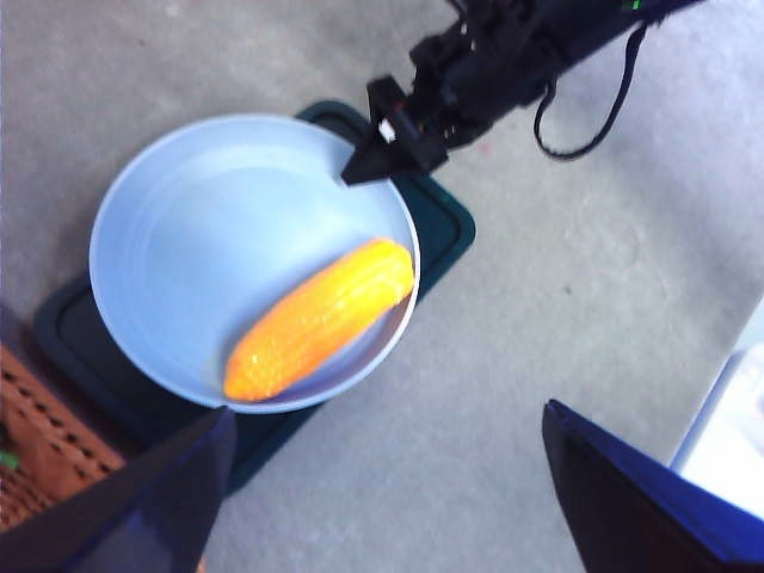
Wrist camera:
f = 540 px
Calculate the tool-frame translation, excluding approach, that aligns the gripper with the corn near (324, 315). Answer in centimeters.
Left by 4.1 cm / down by 5.7 cm.
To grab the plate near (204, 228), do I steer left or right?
Left.
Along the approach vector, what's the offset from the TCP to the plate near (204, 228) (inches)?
10.0 in.
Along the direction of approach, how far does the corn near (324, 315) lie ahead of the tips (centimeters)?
18.9 cm.
